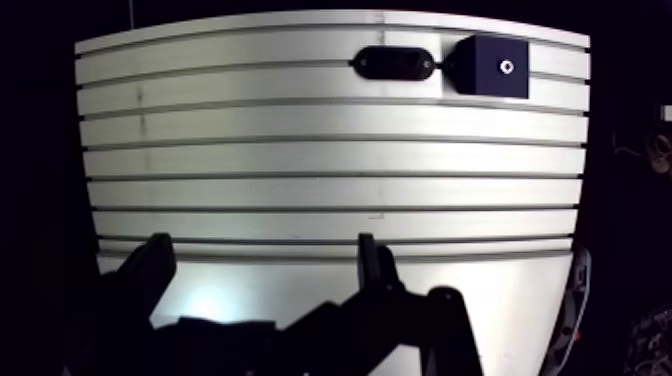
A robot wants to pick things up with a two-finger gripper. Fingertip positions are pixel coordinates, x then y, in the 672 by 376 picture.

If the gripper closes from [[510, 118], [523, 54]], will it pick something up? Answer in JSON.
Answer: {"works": false, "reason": "finger_hits_object"}

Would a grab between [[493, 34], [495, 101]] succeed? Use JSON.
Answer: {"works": true}

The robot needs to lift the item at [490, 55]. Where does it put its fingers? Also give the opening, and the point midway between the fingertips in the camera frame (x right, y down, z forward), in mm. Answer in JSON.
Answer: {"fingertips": [[488, 32], [488, 102]], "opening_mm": 90, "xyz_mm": [196, -163, 429]}

